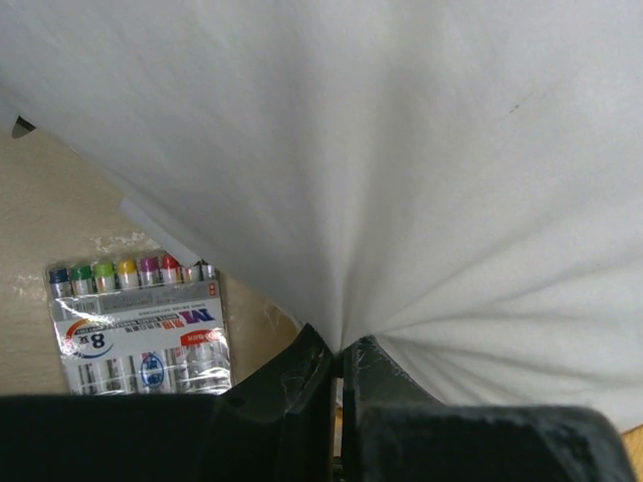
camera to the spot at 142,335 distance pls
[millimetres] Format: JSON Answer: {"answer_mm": 285}
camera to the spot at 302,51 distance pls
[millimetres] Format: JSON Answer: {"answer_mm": 114}
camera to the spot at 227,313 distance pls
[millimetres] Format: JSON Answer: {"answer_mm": 306}
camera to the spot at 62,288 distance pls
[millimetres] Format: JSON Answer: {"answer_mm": 274}
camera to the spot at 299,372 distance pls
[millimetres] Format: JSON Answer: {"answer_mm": 89}
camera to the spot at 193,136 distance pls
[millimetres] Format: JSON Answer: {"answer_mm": 119}
